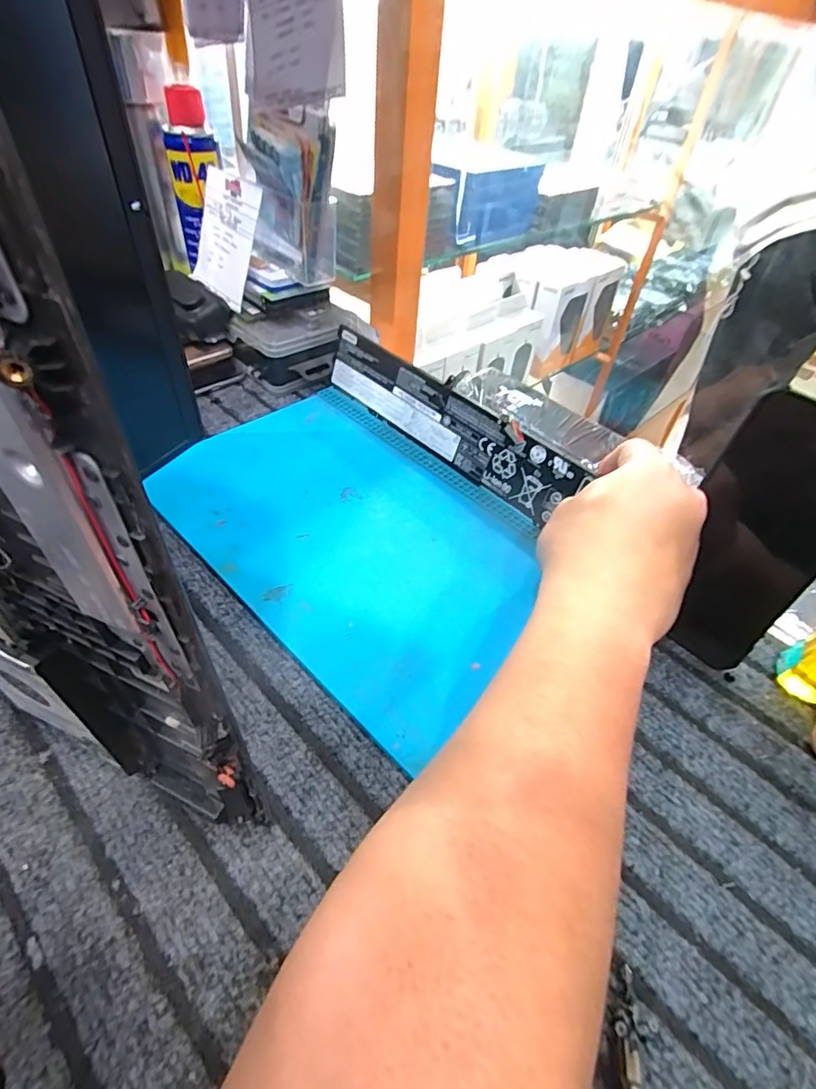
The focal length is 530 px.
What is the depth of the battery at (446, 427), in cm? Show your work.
Edges: (339, 332), (575, 493)
True span: about 24.8 cm
Span in pixels = sqrt((575 - 339)^2 + (493 - 332)^2) = 286 px
Distance from the camera = focal length * true span / span in pixels = 530 * 24.8 / 286 = 46.0 cm
